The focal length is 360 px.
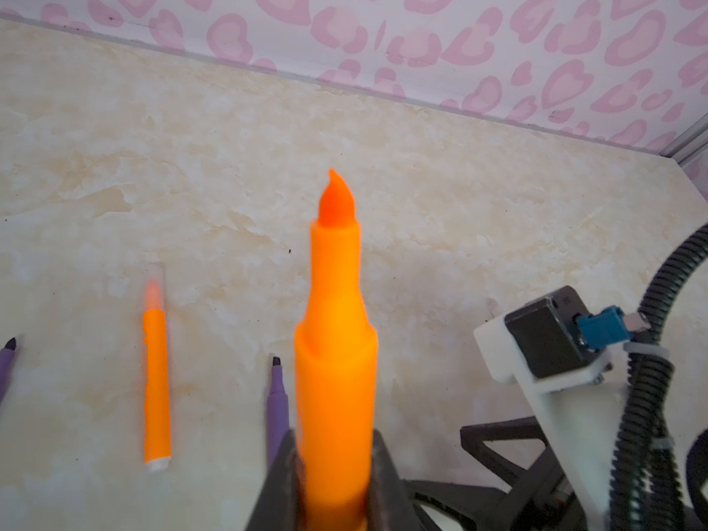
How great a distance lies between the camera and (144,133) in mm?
344

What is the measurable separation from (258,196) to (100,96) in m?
0.196

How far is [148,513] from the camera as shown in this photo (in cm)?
21.3

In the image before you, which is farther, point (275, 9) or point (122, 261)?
point (275, 9)

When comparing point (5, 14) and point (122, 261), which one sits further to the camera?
point (5, 14)

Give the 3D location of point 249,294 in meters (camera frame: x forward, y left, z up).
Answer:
(0.298, 0.089, -0.022)

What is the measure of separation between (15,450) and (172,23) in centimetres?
44.2

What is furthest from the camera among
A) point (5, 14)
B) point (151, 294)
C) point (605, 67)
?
point (605, 67)

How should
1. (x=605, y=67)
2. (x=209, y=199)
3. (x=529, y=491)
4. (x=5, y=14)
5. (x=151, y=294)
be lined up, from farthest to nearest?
1. (x=605, y=67)
2. (x=5, y=14)
3. (x=209, y=199)
4. (x=151, y=294)
5. (x=529, y=491)

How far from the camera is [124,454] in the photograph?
0.221 meters

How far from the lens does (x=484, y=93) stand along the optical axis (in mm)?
556

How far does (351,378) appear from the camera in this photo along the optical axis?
6.2 cm

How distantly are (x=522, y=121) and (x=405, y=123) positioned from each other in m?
0.251

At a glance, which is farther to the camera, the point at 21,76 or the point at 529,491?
the point at 21,76

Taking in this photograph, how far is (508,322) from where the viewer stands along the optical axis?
17.9 cm

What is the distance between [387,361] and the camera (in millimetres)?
309

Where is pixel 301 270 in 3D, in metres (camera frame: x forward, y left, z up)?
(0.324, 0.049, -0.003)

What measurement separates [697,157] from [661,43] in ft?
0.855

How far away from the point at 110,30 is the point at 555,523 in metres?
0.593

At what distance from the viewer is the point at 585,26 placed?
0.494 meters

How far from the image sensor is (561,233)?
466mm

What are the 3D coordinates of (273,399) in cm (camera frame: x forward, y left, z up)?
(25.4, 5.7, -8.7)

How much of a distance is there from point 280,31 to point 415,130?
212 millimetres
